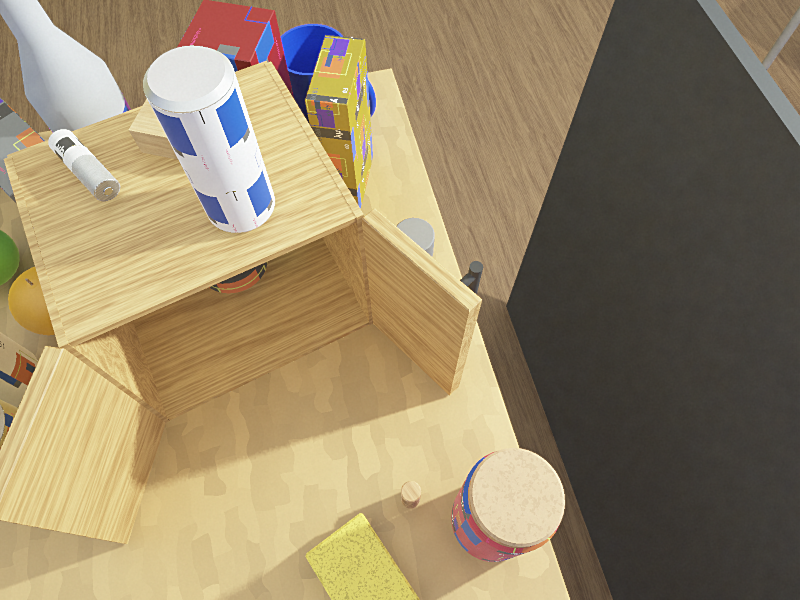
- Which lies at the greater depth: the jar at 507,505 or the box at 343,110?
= box
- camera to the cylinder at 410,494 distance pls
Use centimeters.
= 52.1
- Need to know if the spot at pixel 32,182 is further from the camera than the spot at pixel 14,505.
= yes
